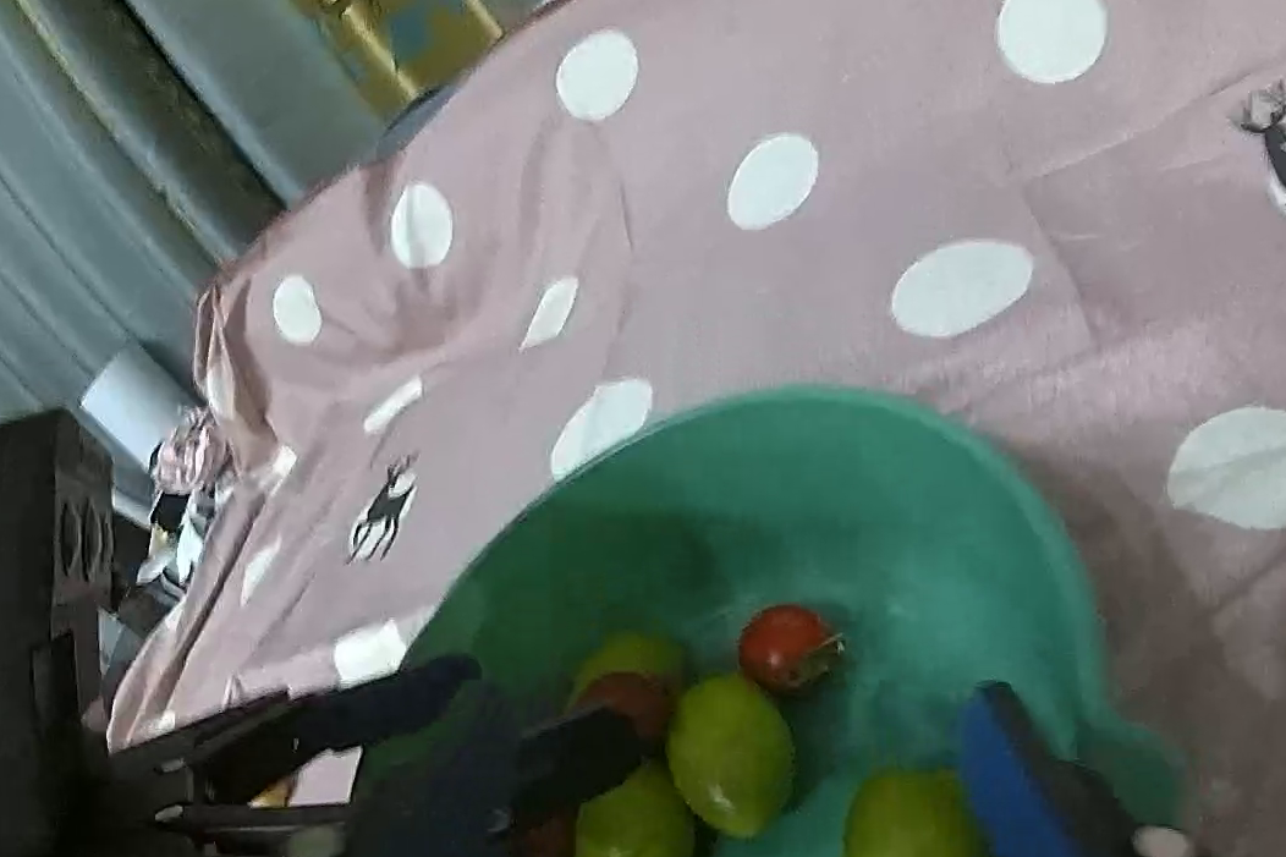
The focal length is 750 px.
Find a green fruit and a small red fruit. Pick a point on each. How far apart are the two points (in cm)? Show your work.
Green fruit: at (731, 752), depth ≈ 19.2 cm
Small red fruit: at (786, 648), depth ≈ 21.8 cm
Difference in the image plane ≈ 2.8 cm
Depth difference = 21.8 - 19.2 = 2.6 cm
Distance = √(difference in the image plane² + depth difference²) = √(2.8² + 2.6²) = 3.8 cm
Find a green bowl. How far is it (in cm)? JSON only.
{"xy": [853, 504], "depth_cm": 20.9}
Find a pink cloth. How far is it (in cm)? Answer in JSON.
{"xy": [901, 124], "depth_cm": 40.1}
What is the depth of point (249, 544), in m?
0.607
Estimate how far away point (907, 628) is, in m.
0.214
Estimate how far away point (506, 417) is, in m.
0.473
